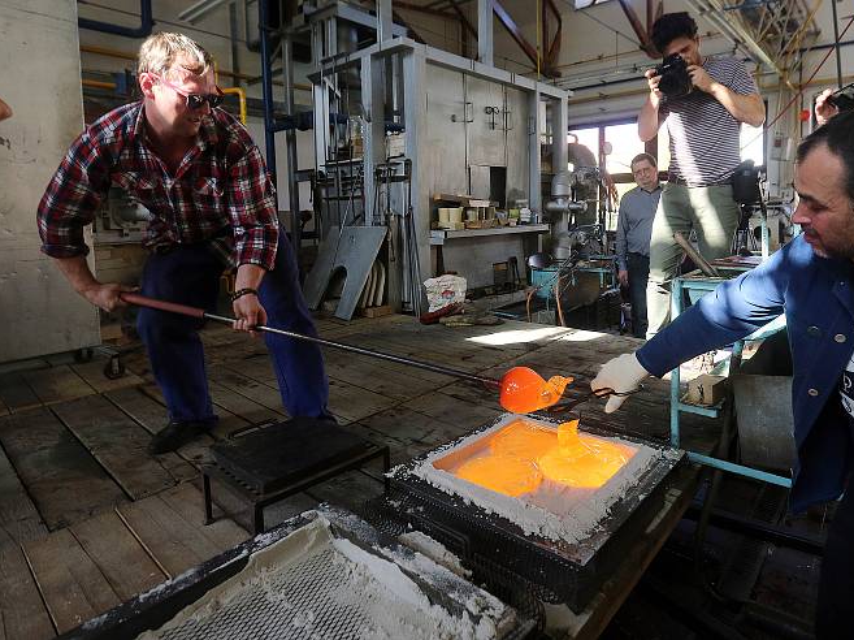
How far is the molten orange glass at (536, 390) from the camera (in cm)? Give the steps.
Endpoints: (499, 381), (572, 381)
Real span ≈ 20.8 cm
Apparent span = 572 − 499 = 73 px
Focal length ≈ 590 px
Distance = focal length × real span / apparent span = 590 × 20.8 / 73 = 168.1 cm
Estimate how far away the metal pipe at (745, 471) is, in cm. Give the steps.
Endpoints: (686, 455), (791, 484)
Real span ≈ 40.1 cm
Apparent span = √((791 − 686)² + (484 − 455)²) = 109 px
Distance = focal length × real span / apparent span = 590 × 40.1 / 109 = 217.1 cm
